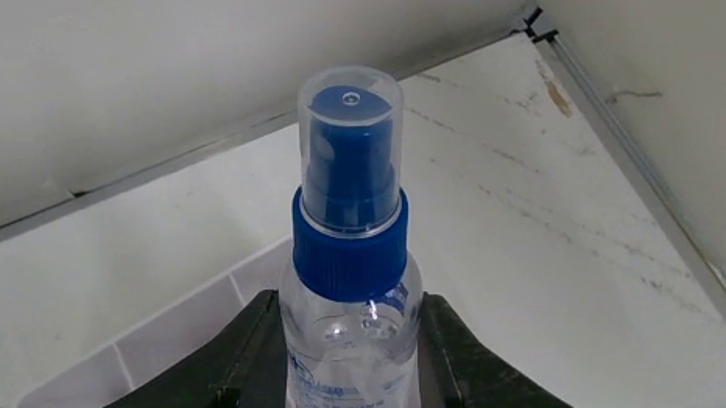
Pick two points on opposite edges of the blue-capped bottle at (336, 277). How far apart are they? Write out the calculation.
Real span ≈ 3.1 cm
Edges: (282, 277), (419, 277)
Span in pixels = 419 - 282 = 137 px
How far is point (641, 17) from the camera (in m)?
0.40
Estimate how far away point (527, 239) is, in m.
0.39
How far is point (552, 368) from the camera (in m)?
0.36
